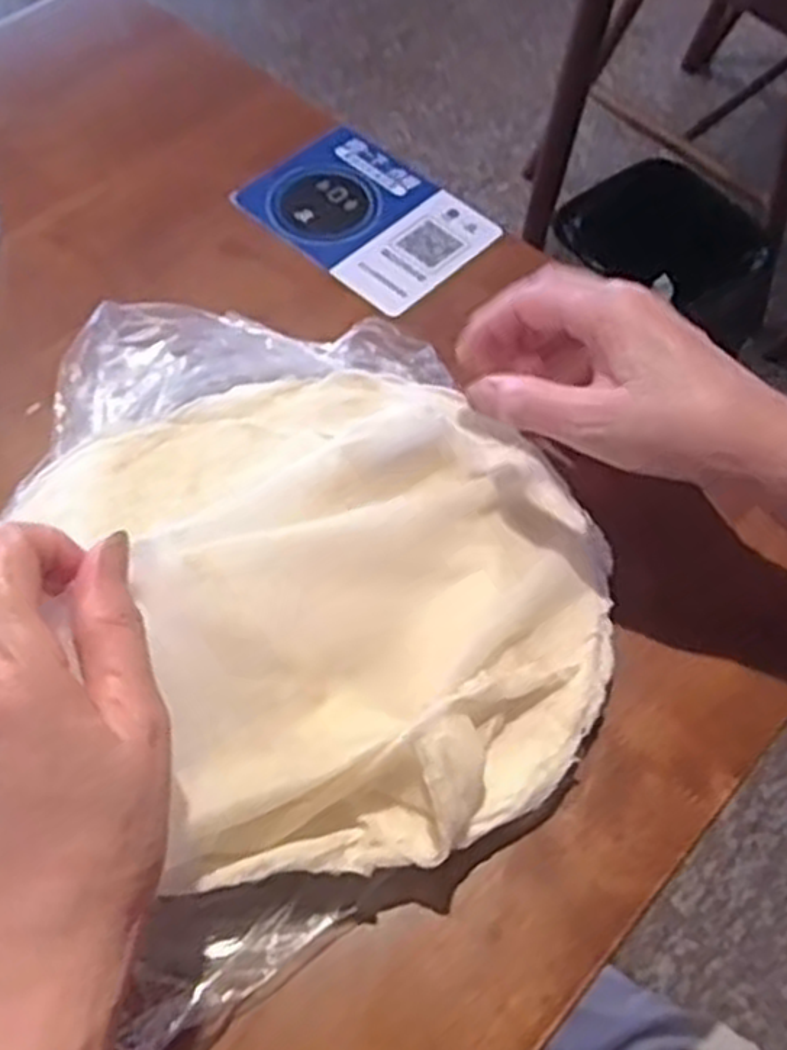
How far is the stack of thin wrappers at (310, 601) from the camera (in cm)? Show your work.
Edge pixels: (166, 706), (601, 531)
True size ≈ 18.0 cm
Size in pixels = √((601 - 166)² + (706 - 531)²) = 469 px
Focal length ≈ 1030 px
Depth = focal length · true size / size in pixels = 1030 · 18.0 / 469 = 39.5 cm
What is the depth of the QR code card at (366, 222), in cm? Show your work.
Edge pixels: (232, 194), (502, 232)
True size ≈ 14.5 cm
Size in pixels = √((502 - 232)² + (232 - 194)²) = 273 px
Depth = focal length · true size / size in pixels = 1030 · 14.5 / 273 = 54.7 cm
